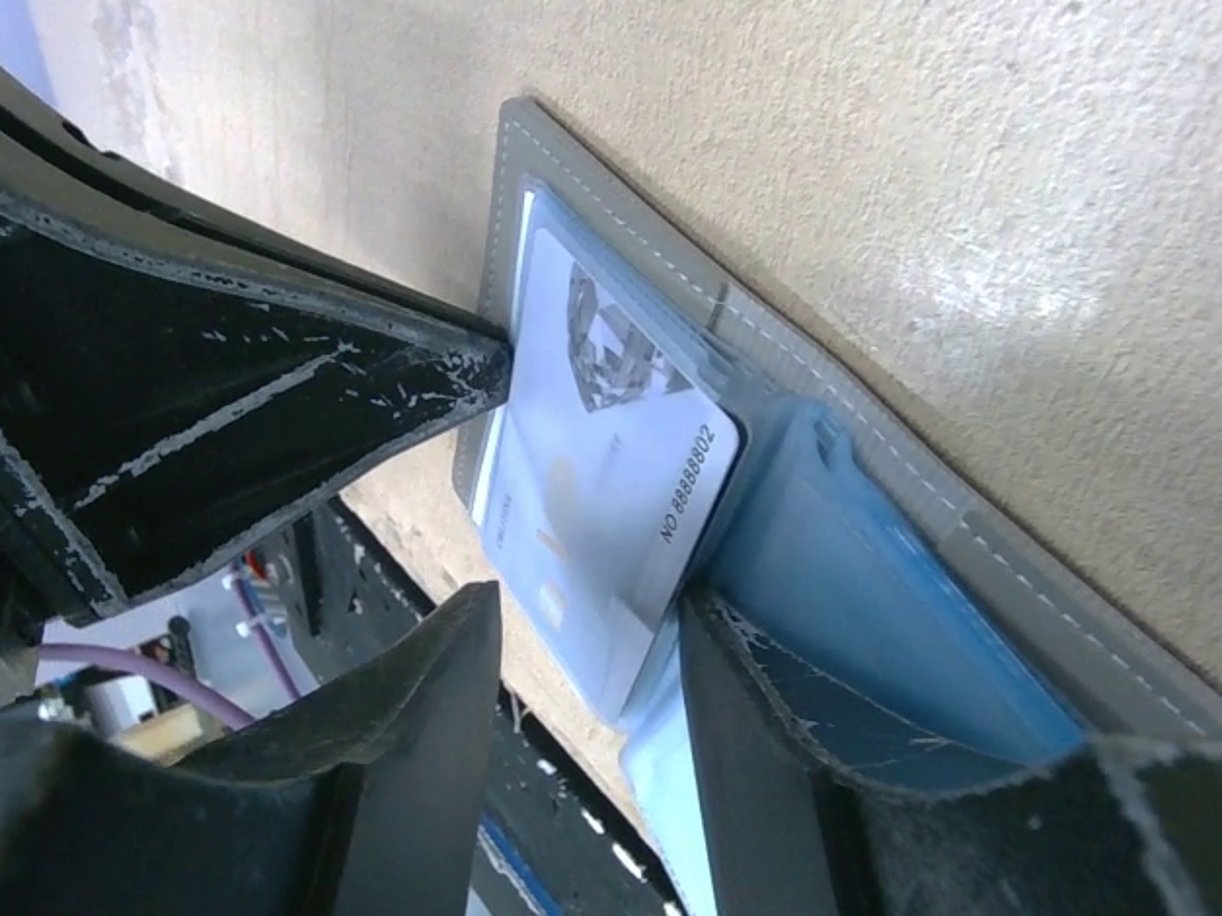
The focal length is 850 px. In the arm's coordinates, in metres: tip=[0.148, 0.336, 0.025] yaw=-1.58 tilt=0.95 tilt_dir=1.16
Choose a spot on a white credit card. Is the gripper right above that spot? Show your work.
White credit card: pixel (614, 443)
Where the gripper would land: (627, 590)
Error right in the image ~ -0.004 m
Error up in the image ~ 0.029 m
Image right, in the arm's axes = (cos(yaw), sin(yaw)) = (cos(-1.58), sin(-1.58)) = (-0.009, -1.000)
Image up, in the arm's axes = (-sin(yaw), cos(yaw)) = (1.000, -0.009)
Move = error right * image right + error up * image up = -0.004 * (-0.009, -1.000) + 0.029 * (1.000, -0.009) = (0.029, 0.004) m
New position = tip + move = (0.148, 0.336) + (0.029, 0.004) = (0.177, 0.340) m
Distance to move = sqrt(0.029**2 + 0.004**2) = 0.029 m
Lined up (within 0.02 m)? 0.029 >= 0.02, so no
